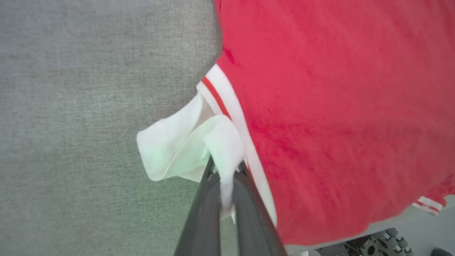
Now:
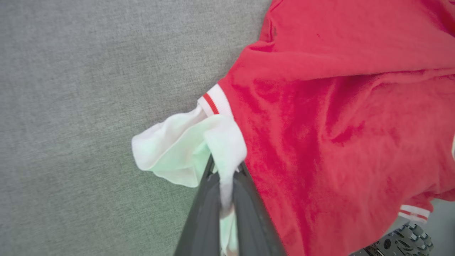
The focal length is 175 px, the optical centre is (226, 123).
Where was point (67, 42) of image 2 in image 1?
out of view
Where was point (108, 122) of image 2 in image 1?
[158, 29]
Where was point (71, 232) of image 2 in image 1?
[92, 138]
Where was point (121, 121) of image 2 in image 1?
[172, 30]
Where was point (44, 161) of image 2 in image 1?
[79, 54]
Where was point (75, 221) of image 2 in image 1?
[99, 127]
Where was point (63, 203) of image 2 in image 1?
[90, 103]
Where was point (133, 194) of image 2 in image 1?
[168, 112]
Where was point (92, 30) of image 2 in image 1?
out of view
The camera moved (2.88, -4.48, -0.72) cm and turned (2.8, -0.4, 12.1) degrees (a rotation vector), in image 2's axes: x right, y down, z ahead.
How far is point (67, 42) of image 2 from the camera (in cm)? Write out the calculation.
Match in image 1: out of view, so can't triangulate
Depth: about 12.3 cm
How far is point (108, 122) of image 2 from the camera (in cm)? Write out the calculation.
Match in image 1: (158, 29)
Lens distortion: small
Without the rotation = (158, 29) rotated by (-2.8, 0.4, -12.1) degrees = (144, 56)
Shift in y = 56 - 122 = -66 px
Pixels from centre = 56 - 123 = -67 px
Depth = (focal length * move down - pixels from centre * move ahead) / shift = (175 * (-4.48) - (-67) * (-0.72)) / (-66) = (-784 - 48.24) / (-66) = -832.24 / (-66) = 12.6 cm
